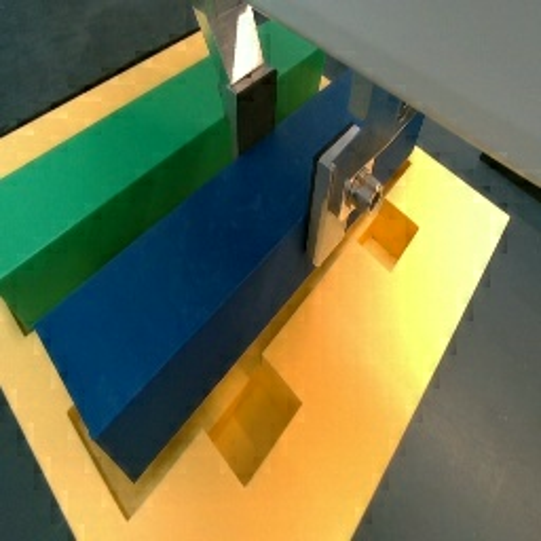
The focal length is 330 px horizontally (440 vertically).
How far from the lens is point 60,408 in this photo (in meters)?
0.125

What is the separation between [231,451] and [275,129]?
109 millimetres

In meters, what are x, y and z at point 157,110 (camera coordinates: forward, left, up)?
(0.163, 0.053, 0.060)

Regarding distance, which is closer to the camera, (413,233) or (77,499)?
(77,499)

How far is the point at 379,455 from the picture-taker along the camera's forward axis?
4.93 inches

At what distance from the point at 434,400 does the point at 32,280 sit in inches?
8.21

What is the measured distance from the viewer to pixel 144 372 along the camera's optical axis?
92mm

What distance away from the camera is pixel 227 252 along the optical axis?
0.374 ft

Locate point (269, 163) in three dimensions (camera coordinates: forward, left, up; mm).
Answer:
(138, -2, 34)

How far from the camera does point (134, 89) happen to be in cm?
21.3

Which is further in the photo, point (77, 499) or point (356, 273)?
point (356, 273)

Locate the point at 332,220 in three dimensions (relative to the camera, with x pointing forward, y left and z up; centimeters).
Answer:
(11.9, -2.5, 1.4)

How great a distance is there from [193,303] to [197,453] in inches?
1.80

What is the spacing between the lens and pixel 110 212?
0.460ft

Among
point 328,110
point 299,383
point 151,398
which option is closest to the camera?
point 151,398

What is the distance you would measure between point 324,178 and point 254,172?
0.037 meters

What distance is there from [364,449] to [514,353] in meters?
0.151

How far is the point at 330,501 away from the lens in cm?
11.7

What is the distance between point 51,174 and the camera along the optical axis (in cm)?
14.0

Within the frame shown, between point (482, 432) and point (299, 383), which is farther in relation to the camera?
point (482, 432)

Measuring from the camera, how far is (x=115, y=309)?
101mm

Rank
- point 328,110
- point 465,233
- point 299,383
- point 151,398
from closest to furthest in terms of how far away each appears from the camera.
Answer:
1. point 151,398
2. point 299,383
3. point 328,110
4. point 465,233

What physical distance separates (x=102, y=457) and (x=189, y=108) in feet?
0.407
